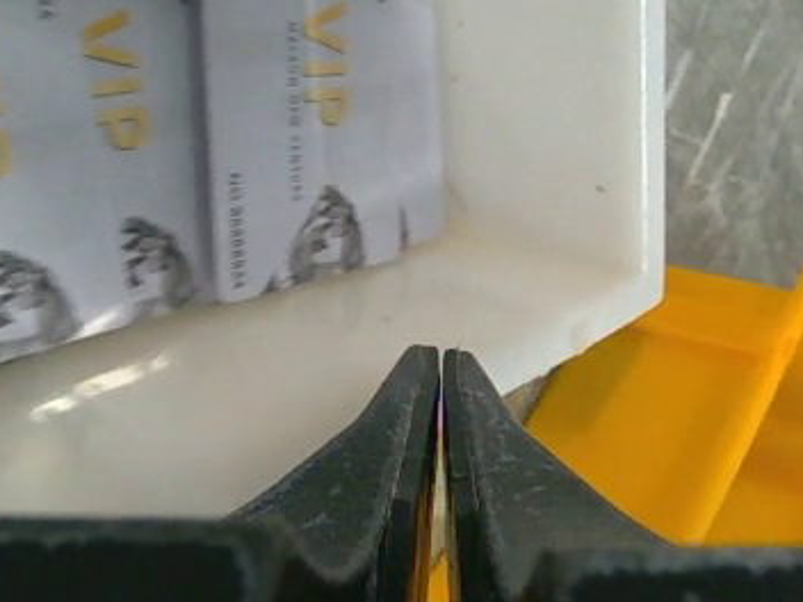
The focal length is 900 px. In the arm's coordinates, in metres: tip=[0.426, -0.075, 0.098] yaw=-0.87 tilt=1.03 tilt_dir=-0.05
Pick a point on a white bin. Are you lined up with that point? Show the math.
White bin: pixel (587, 51)
Spot straight below the gripper: (234, 312)
Offset right in the picture ≈ 0.064 m
Offset up in the picture ≈ 0.054 m
Picture right, in the arm's axes = (cos(yaw), sin(yaw)) = (cos(-0.87), sin(-0.87)) = (0.645, -0.764)
Picture up, in the arm's axes = (-sin(yaw), cos(yaw)) = (0.764, 0.645)
Move = offset right × picture right + offset up × picture up = 0.064 × (0.645, -0.764) + 0.054 × (0.764, 0.645) = (0.083, -0.014) m
Goal = tip + move = (0.426, -0.075) + (0.083, -0.014) = (0.509, -0.089) m
Length of the move = √(0.083² + (-0.014)²) = 0.084 m
Lined up (within 0.02 m)? 0.084 ≥ 0.02, so no
